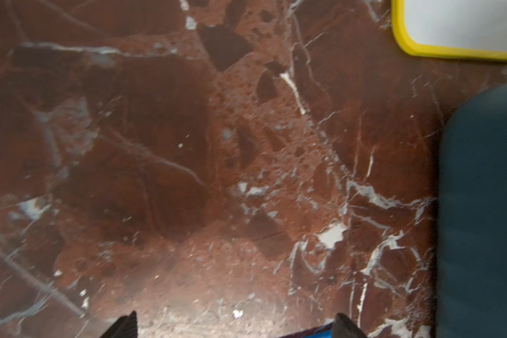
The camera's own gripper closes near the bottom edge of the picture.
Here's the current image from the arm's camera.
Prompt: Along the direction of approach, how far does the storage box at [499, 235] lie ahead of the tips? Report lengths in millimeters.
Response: 57 millimeters.

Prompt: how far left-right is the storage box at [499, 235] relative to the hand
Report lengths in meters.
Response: Right by 0.160 meters.

